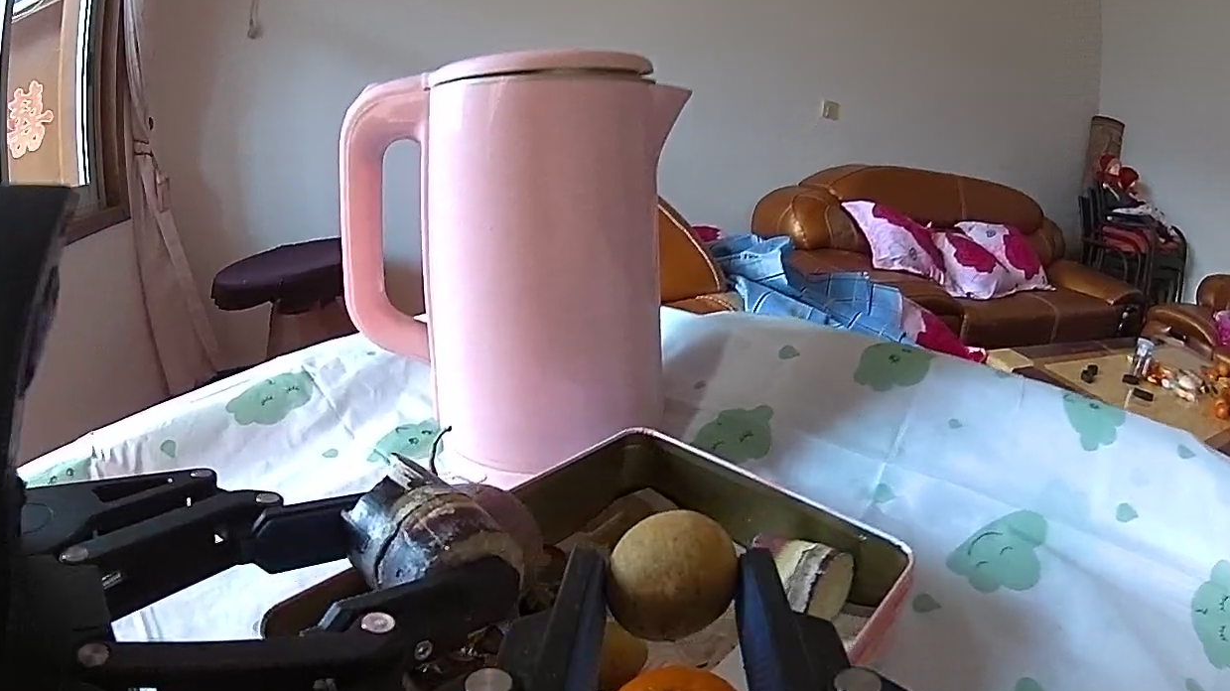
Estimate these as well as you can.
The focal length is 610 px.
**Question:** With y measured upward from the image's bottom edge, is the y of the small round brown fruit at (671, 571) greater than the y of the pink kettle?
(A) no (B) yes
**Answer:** (A)

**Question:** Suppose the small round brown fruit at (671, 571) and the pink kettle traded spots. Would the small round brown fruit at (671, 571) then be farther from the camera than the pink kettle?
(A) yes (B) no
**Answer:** (A)

